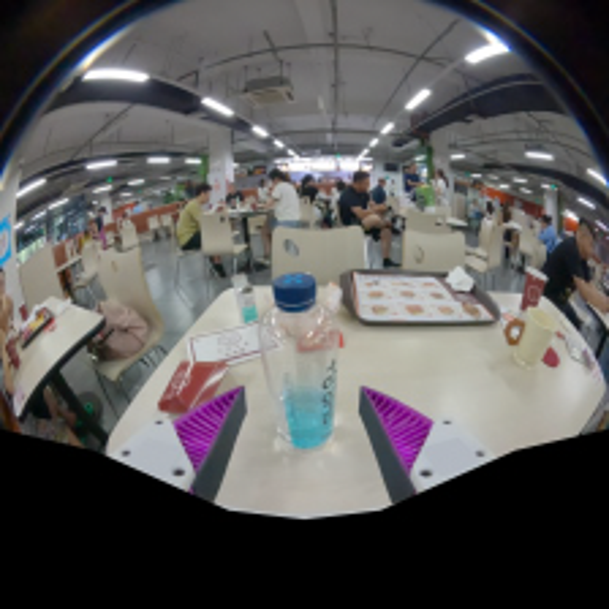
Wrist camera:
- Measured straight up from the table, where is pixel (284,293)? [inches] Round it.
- 8 inches
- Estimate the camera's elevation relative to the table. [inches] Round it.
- 11 inches
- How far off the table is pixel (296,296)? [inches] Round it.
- 8 inches
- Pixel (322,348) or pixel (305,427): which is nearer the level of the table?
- Pixel (305,427)
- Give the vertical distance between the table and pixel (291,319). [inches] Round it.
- 7 inches
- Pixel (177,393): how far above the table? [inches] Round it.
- 2 inches
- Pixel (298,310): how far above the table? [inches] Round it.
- 7 inches
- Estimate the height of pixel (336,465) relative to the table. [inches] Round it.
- 0 inches
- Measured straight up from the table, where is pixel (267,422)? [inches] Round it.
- 0 inches
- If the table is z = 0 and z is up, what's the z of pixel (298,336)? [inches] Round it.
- 7 inches
